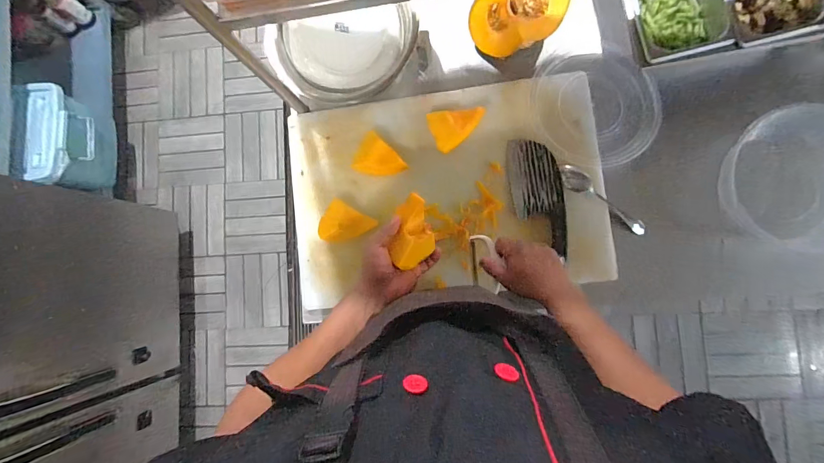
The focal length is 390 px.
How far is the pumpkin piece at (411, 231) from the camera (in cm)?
61.4
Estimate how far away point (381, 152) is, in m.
0.724
